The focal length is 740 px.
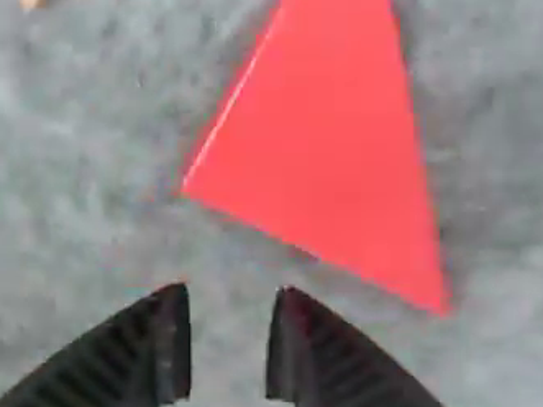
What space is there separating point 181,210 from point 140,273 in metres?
0.018

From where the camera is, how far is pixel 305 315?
0.408ft

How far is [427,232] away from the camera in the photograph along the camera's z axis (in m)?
0.160

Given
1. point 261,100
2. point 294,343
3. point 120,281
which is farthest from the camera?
point 120,281

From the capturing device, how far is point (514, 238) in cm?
17.1

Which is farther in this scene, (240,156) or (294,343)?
(240,156)

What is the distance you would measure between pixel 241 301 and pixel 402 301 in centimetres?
3.8

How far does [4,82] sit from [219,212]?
0.052 metres

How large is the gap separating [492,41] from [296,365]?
0.078 meters

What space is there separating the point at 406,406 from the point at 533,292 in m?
0.088

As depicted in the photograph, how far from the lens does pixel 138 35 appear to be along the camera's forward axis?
0.144 meters

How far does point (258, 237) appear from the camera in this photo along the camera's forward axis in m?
0.166

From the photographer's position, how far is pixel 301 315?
12.4cm

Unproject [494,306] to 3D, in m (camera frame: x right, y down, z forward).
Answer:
(0.053, 0.024, 0.179)

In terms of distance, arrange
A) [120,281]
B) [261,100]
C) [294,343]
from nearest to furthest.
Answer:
1. [294,343]
2. [261,100]
3. [120,281]

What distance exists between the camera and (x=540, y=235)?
0.560 ft

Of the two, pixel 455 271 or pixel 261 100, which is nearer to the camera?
pixel 261 100

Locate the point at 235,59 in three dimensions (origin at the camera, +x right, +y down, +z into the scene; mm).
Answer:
(-7, -29, 148)

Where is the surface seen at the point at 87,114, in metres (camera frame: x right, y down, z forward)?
(-0.038, -0.018, 0.150)

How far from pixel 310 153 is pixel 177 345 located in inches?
1.95

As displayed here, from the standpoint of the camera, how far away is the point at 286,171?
15.0cm

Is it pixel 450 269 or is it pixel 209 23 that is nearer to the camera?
pixel 209 23

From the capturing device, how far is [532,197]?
166mm
